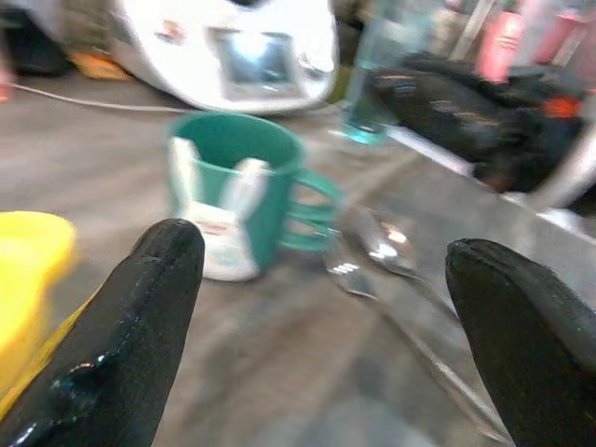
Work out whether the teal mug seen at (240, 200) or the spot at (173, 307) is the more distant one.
the teal mug seen at (240, 200)
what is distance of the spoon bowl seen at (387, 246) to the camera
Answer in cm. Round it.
about 32 cm
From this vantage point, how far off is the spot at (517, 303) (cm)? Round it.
about 7 cm
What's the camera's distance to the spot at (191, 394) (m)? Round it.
about 0.19 m
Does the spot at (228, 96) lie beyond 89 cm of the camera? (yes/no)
no
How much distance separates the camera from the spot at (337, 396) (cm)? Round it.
about 21 cm
